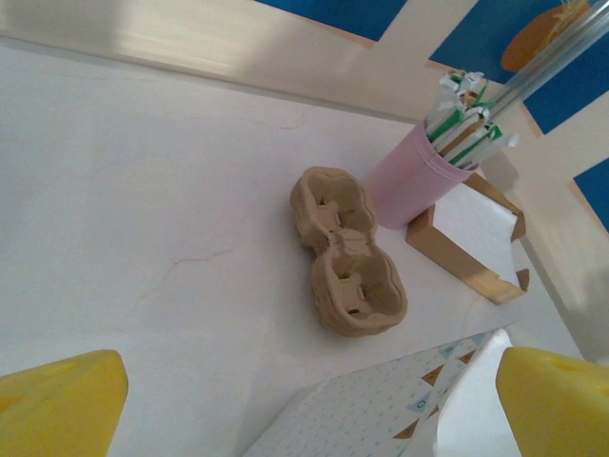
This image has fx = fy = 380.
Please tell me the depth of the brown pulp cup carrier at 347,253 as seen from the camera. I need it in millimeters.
It's 442 mm away.
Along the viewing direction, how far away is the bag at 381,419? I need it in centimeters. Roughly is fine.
I'd estimate 20 cm.
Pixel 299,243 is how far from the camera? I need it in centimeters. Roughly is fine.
I'd estimate 51 cm.
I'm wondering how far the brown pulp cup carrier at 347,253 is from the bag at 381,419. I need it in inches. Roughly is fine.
About 10 in, straight-line.
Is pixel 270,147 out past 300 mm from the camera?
yes
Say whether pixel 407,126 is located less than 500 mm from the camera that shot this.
no
